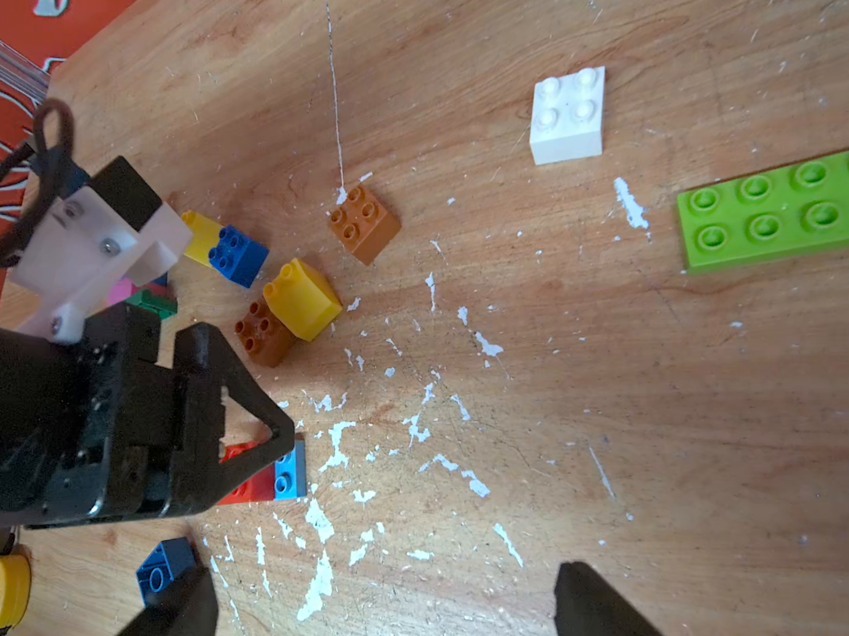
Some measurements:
the lime brick located at (836, 200) left-right relation to gripper ... Right
end effector to the lime brick located at (836, 200) axial ... 9.7 cm
